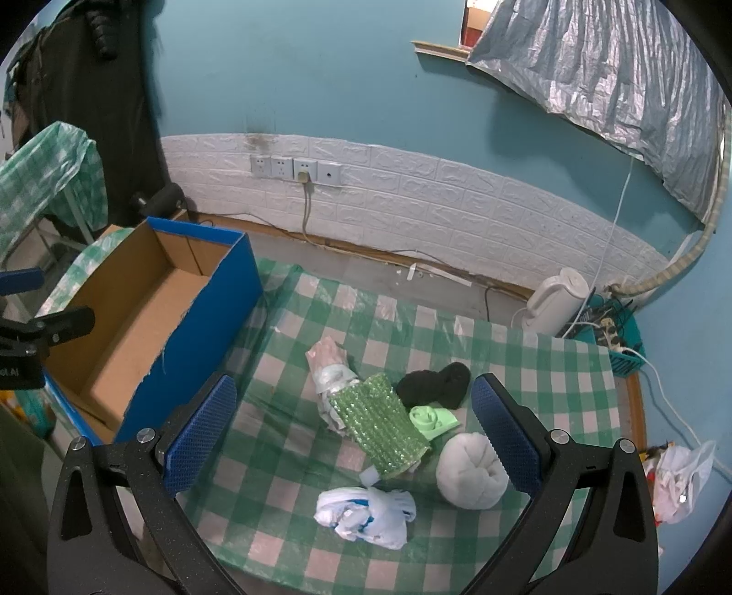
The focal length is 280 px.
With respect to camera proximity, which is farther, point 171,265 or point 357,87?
point 357,87

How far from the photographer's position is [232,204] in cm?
105.0

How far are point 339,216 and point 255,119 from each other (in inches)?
17.84

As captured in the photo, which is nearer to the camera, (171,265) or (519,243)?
(171,265)

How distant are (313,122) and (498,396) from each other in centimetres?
86.4

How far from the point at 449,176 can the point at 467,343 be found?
560mm

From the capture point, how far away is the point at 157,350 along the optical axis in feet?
1.12

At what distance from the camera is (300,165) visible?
84.8 centimetres

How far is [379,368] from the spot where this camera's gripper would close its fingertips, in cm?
24.0

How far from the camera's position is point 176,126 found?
81.0cm

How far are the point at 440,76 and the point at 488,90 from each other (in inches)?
4.99

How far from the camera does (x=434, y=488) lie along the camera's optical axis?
0.26 m

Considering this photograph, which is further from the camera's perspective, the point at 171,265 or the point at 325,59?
the point at 325,59

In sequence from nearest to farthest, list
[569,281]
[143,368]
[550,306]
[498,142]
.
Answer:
[143,368] → [498,142] → [569,281] → [550,306]

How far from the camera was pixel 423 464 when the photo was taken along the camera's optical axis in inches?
11.19

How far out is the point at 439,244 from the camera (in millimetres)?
925

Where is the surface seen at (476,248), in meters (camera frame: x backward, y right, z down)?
(-0.886, 0.418, -0.162)

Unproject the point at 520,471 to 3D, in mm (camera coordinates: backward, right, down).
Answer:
(-62, 50, 53)

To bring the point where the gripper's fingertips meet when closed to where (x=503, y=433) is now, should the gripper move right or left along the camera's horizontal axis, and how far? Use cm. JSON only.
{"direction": "right", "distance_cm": 4.9}

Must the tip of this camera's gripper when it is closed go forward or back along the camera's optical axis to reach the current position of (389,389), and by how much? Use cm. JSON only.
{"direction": "forward", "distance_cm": 17.3}

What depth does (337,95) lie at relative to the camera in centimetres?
64.5

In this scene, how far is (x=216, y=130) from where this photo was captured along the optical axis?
807 mm

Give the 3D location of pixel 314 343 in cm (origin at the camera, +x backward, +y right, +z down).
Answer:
(-36.6, -5.2, 6.2)

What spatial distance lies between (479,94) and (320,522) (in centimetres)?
87.3

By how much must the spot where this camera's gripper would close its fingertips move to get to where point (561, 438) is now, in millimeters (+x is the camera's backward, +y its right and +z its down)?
(70, 60, 5)

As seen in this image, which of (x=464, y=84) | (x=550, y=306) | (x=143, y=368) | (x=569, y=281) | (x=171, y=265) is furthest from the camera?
(x=550, y=306)

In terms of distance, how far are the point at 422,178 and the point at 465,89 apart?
305 millimetres
